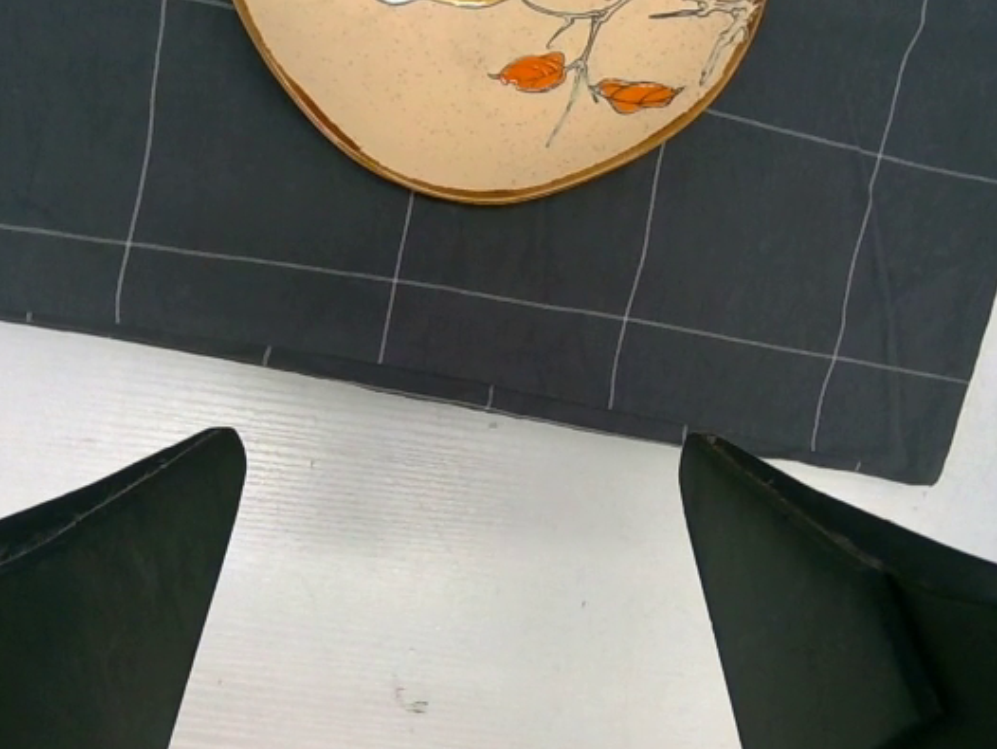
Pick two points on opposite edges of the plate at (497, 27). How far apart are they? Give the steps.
Real size: about 17.5 cm
Edges: (258, 49), (745, 49)
Size in the image = 745 - 258 = 487 px
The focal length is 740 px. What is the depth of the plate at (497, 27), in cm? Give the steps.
Depth = focal length * real size / size in the image = 740 * 17.5 / 487 = 26.6 cm
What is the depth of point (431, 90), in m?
0.271
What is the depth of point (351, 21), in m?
0.262
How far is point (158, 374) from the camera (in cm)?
28.4
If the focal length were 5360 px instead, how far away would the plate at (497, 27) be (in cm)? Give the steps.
Depth = focal length * real size / size in the image = 5360 * 17.5 / 487 = 192.6 cm
